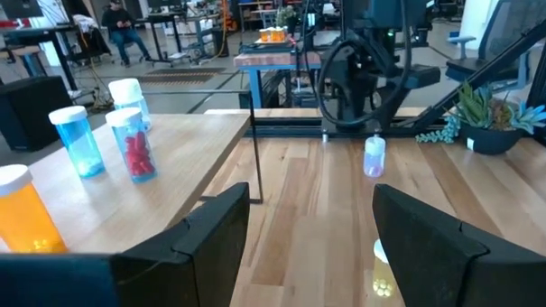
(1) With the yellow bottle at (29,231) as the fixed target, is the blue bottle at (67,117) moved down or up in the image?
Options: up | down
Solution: down
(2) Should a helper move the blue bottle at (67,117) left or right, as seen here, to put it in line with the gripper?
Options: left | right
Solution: right
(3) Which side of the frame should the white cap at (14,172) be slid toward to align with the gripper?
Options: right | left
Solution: right
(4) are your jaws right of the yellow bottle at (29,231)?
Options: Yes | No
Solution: Yes
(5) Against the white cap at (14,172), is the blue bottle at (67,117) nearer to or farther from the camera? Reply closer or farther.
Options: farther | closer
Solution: farther
